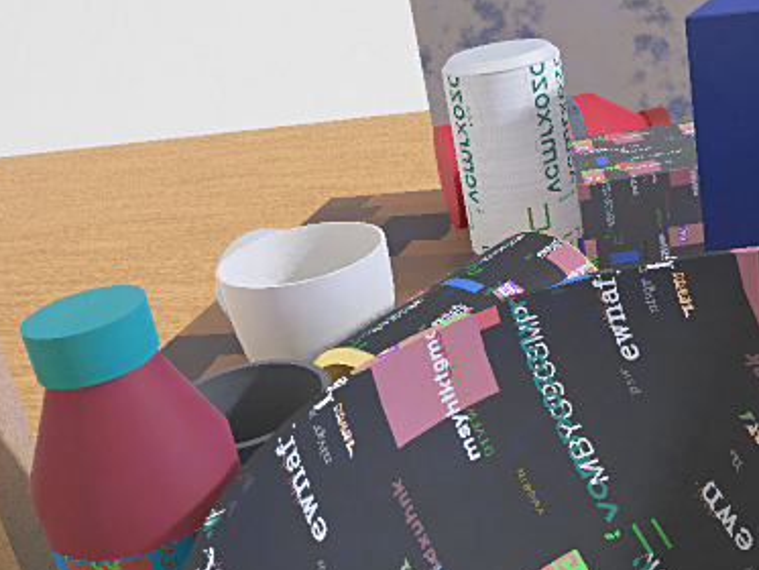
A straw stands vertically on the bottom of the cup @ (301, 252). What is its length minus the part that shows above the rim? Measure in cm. roughly 6.7 centimetres
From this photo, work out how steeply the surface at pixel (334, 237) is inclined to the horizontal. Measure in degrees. roughly 89°
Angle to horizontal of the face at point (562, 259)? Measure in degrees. roughly 35°
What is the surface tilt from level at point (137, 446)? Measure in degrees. roughly 65°
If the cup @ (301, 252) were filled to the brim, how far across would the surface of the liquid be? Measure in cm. roughly 7.2 centimetres
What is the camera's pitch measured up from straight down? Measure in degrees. roughly 69°
